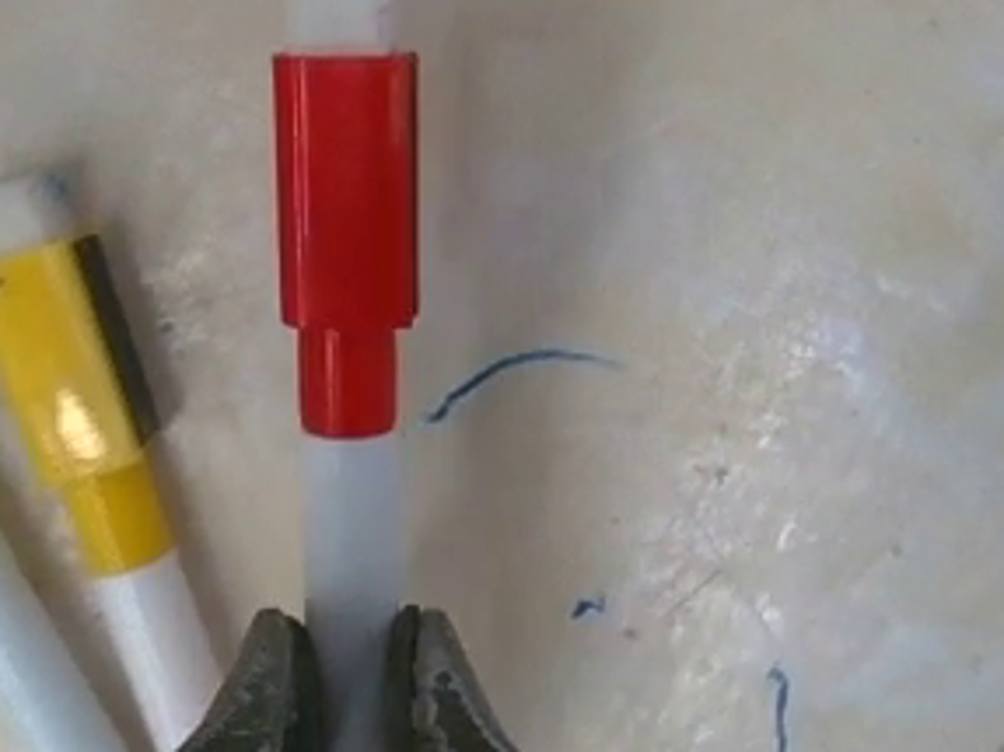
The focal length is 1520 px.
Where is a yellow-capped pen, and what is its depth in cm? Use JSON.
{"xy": [40, 288], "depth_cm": 14.9}
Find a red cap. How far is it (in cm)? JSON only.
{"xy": [337, 96], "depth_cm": 12.5}
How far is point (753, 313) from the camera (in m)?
0.159
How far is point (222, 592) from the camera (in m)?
0.168
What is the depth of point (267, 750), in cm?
10.4
